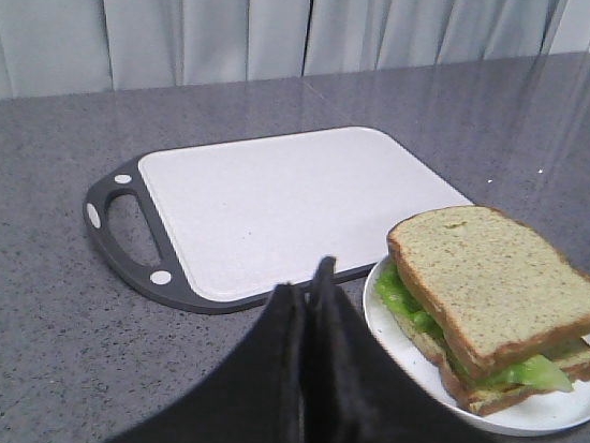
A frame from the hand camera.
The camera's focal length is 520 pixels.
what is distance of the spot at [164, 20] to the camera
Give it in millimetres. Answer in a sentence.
The estimated depth of the spot at [164, 20] from the camera is 672 mm.
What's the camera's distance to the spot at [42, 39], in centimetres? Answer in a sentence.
The spot at [42, 39] sits 62.3 cm from the camera.
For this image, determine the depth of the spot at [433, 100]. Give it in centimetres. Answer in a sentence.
From where the picture was taken, the spot at [433, 100] is about 77.9 cm away.
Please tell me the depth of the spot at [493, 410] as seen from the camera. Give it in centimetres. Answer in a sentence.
Measured from the camera, the spot at [493, 410] is 33.2 cm away.
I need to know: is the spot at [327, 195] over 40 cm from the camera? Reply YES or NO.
YES
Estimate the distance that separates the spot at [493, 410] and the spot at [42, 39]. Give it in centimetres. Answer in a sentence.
Between the spot at [493, 410] and the spot at [42, 39], the distance is 60.8 cm.
